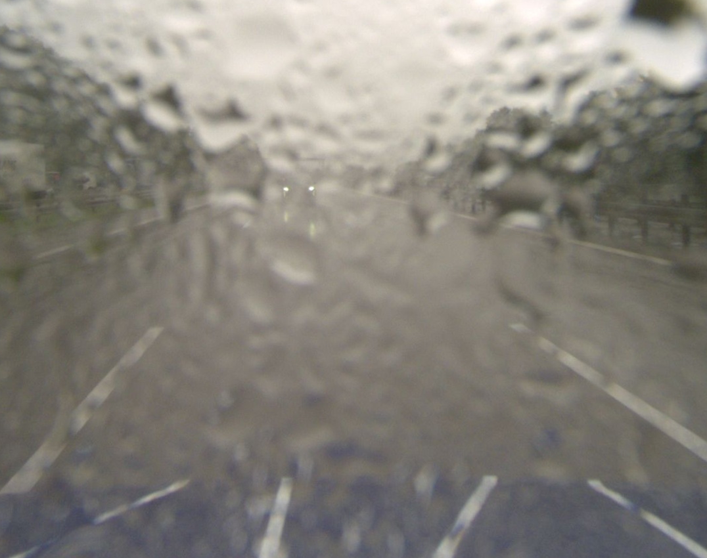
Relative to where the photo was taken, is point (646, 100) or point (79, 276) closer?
point (79, 276)

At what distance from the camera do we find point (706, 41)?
4633 centimetres

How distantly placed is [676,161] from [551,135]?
92.4ft

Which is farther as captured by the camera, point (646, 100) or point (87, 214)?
point (646, 100)

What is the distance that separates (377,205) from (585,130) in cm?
6614

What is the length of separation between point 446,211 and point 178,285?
52.7 ft

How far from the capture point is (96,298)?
325 inches

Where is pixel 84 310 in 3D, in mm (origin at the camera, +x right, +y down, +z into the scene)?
(-3500, 384, 7521)

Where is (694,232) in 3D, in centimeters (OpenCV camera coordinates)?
(582, -92, 1113)

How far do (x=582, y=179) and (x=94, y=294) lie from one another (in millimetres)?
62987

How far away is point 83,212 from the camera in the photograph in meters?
23.9

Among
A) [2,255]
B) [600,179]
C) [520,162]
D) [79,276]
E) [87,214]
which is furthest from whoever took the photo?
[520,162]

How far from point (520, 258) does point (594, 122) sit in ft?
187

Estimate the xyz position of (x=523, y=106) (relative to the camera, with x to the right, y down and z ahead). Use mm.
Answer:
(21543, -22780, 77892)

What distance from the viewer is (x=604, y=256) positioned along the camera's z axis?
1176 centimetres

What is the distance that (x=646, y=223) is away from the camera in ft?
41.2

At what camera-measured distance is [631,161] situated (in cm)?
5686

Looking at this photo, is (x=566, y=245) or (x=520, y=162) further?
(x=520, y=162)

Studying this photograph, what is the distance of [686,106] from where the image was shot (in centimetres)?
4769

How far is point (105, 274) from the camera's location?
1018 centimetres

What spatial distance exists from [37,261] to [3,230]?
23.9 ft

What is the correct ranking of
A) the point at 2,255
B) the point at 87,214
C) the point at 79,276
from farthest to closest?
the point at 87,214, the point at 2,255, the point at 79,276

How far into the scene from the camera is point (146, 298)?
27.0ft
